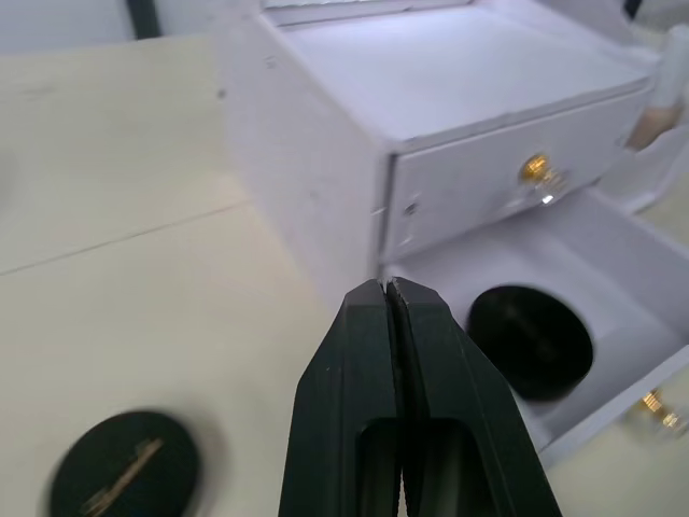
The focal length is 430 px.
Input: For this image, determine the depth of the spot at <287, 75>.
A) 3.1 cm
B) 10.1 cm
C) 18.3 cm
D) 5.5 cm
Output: C
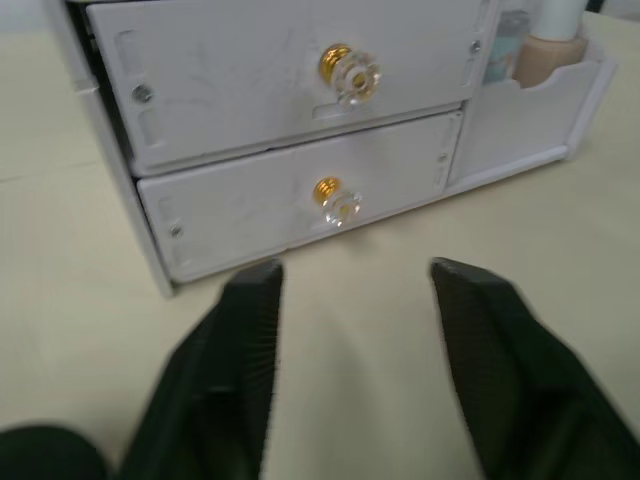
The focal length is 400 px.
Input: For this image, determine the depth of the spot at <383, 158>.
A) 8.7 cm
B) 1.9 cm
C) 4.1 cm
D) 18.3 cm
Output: D
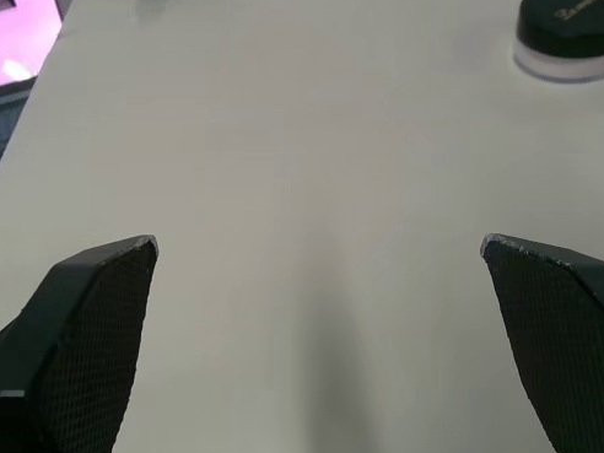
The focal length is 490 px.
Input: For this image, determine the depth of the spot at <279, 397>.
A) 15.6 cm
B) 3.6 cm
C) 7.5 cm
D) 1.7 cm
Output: A
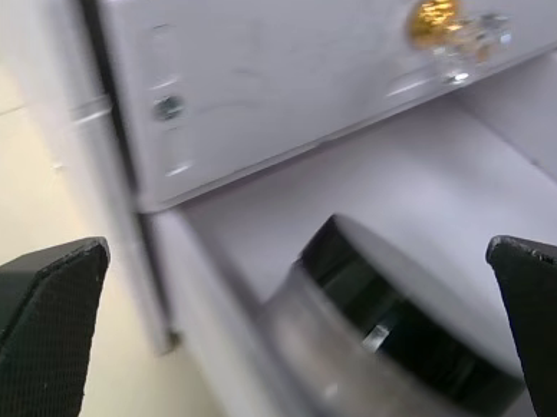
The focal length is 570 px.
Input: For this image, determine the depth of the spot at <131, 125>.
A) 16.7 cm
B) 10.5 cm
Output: B
